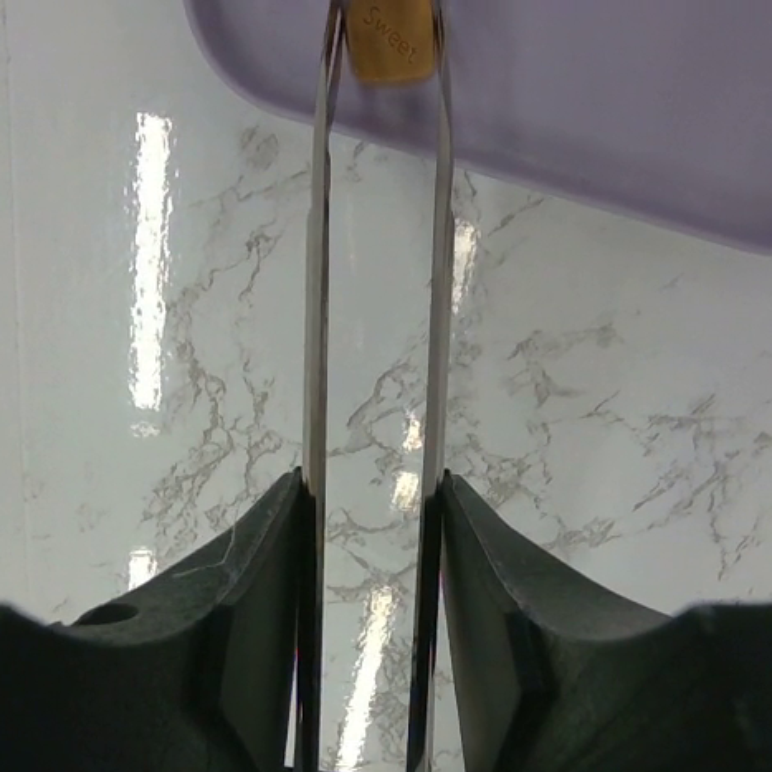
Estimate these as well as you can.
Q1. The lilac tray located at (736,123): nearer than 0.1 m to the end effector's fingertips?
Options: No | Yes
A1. No

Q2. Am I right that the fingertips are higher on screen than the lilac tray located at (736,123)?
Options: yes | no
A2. no

